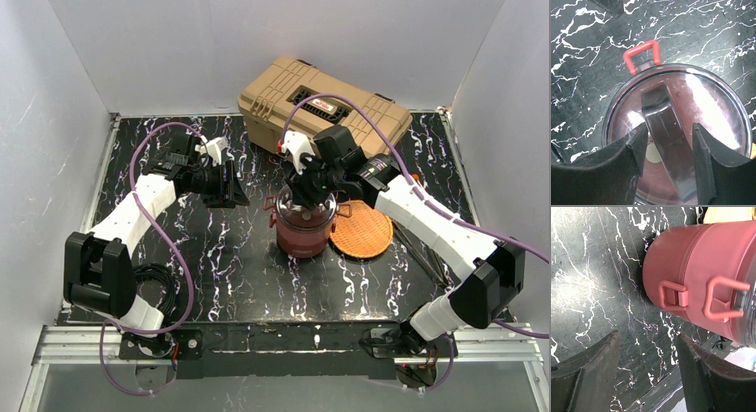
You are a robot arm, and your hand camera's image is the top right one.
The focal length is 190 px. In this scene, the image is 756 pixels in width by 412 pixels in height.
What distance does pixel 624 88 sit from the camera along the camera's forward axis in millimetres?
177

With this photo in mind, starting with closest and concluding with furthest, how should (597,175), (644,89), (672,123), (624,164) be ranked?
(597,175), (624,164), (672,123), (644,89)

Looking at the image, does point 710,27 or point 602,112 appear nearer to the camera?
point 710,27

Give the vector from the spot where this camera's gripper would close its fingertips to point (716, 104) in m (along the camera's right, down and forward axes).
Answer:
(0.045, -0.018, 0.015)

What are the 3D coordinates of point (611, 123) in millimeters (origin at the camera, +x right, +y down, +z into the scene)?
(-39, 20, 181)

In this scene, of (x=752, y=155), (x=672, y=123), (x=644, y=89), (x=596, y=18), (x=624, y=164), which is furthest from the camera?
(x=596, y=18)

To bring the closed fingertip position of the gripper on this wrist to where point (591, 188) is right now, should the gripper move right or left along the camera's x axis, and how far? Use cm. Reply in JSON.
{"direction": "left", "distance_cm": 3.0}

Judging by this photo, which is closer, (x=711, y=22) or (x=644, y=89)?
(x=644, y=89)

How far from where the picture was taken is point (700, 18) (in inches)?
13.21

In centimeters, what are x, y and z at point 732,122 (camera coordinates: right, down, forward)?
(7.2, 1.9, 16.1)

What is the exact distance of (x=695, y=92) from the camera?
6.54 inches

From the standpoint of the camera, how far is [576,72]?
368 mm

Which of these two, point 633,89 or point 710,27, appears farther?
point 710,27

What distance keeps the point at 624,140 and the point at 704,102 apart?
0.09 metres

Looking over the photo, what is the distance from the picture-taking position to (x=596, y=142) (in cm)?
37.3

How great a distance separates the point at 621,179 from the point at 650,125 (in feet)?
0.23

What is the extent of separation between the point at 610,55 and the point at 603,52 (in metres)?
0.01

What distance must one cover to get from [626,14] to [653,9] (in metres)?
0.05

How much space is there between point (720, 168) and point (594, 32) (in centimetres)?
37.1

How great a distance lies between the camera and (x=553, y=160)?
388mm

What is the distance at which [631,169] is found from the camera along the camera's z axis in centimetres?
8.1

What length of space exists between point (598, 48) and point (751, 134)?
0.31m

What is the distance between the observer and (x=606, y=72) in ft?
1.19

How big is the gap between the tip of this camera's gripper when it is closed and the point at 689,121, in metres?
0.03

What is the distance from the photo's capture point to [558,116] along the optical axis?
37.8cm

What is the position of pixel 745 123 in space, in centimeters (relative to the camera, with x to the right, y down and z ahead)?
(8.3, 1.9, 15.8)

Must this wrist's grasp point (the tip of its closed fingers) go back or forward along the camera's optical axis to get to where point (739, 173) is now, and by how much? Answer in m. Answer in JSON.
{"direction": "back", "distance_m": 0.115}
